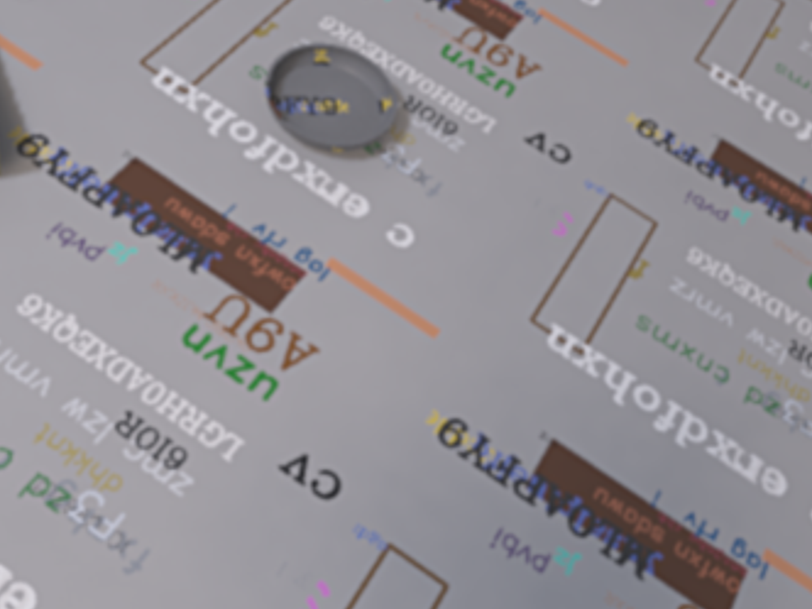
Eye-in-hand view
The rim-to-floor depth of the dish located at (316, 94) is 0.8 cm.
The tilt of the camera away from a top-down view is 34 degrees.
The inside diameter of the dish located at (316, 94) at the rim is 5.2 cm.
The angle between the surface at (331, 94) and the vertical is 90 degrees.
